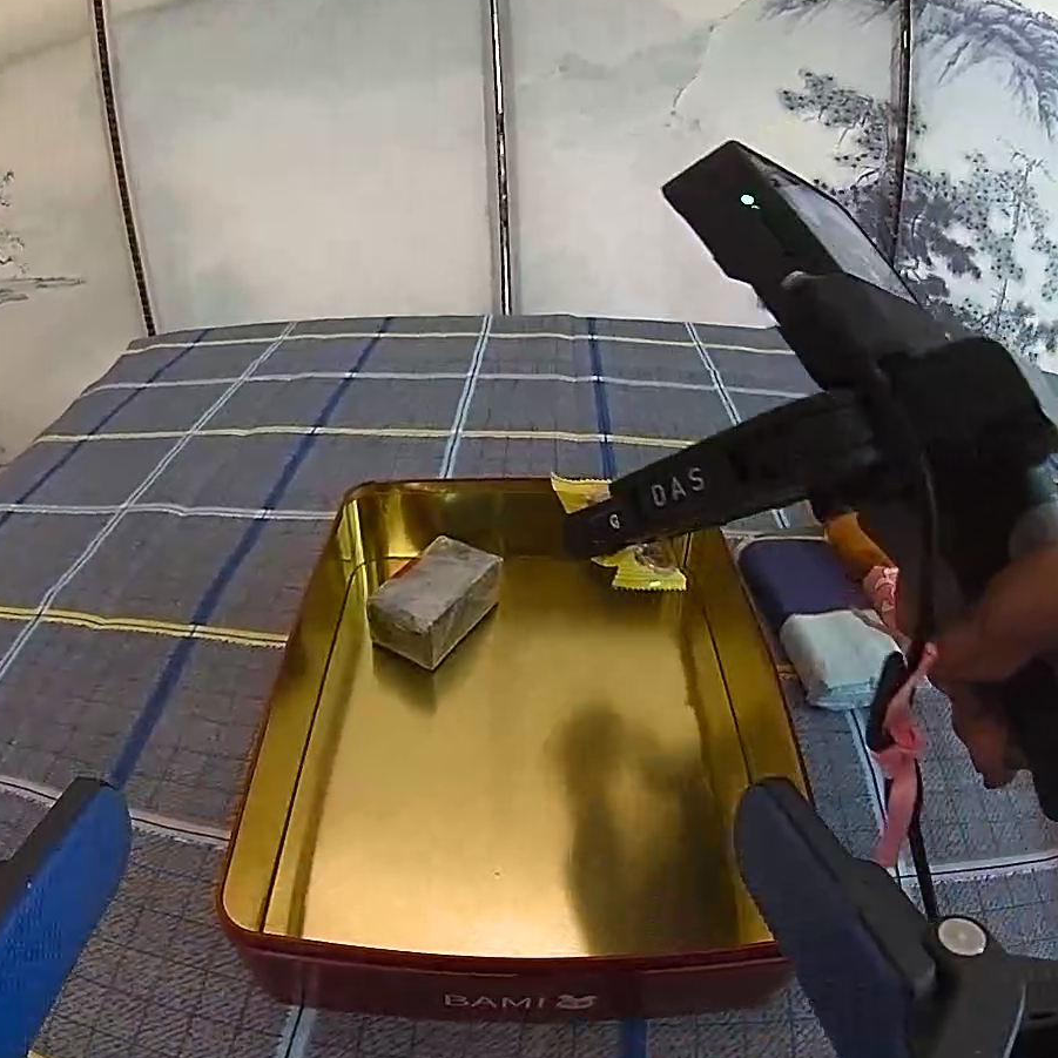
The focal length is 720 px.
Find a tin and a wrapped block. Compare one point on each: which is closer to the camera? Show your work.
Tin: pixel (498, 975), depth ≈ 16.9 cm
Wrapped block: pixel (435, 600), depth ≈ 31.3 cm
Depths: 16.9 < 31.3
Answer: tin
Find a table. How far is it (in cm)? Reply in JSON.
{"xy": [86, 530], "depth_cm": 43.5}
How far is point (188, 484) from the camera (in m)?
0.47
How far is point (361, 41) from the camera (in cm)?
67.1
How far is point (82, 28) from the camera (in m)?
0.66
